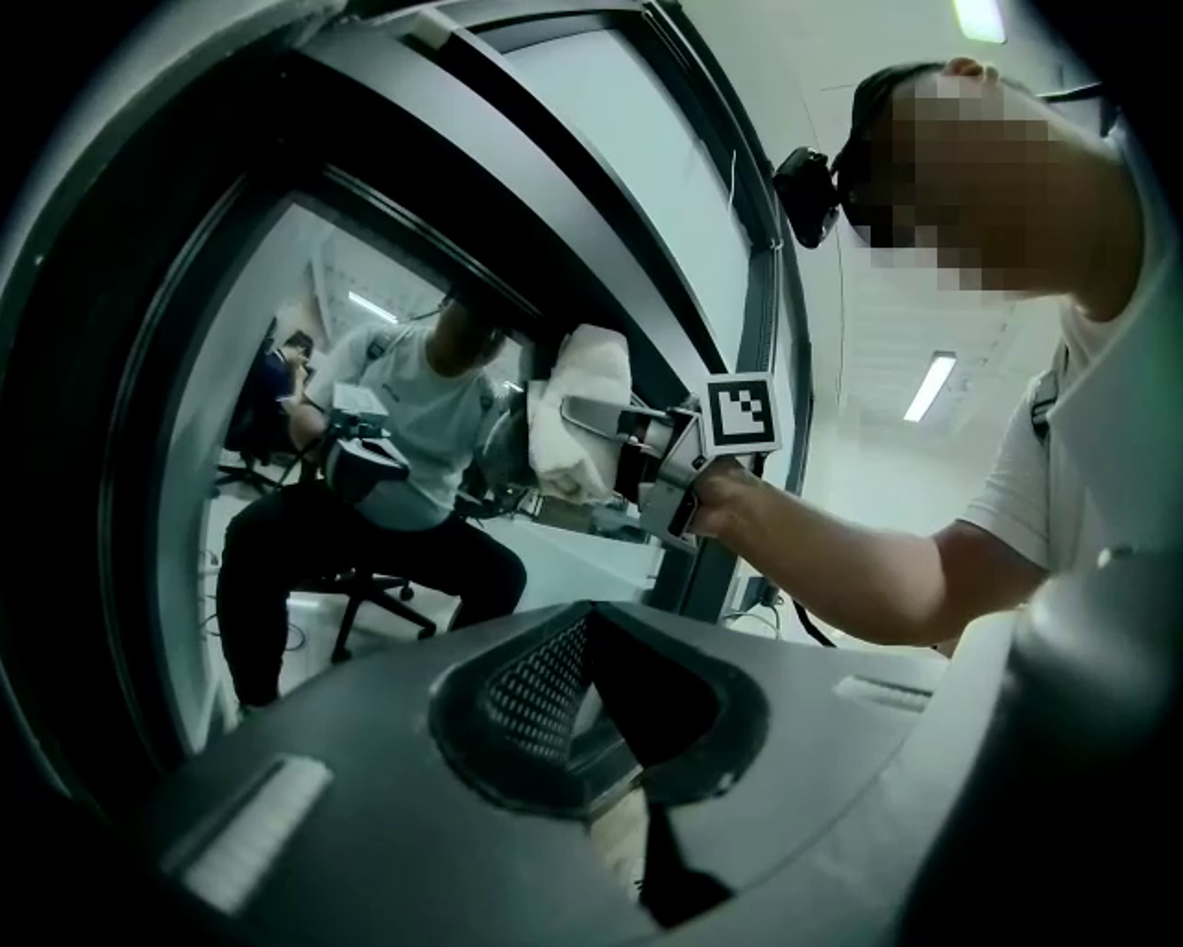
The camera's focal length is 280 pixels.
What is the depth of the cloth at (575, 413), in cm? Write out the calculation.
Actual size ≈ 16.9 cm
Opposite edges: (560, 496), (591, 327)
Apparent size = sqrt((591 - 560)^2 + (496 - 327)^2) = 172 px
Distance = focal length * actual size / apparent size = 280 * 16.9 / 172 = 27.5 cm
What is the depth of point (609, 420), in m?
0.251
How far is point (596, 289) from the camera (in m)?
0.212
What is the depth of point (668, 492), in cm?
24.7
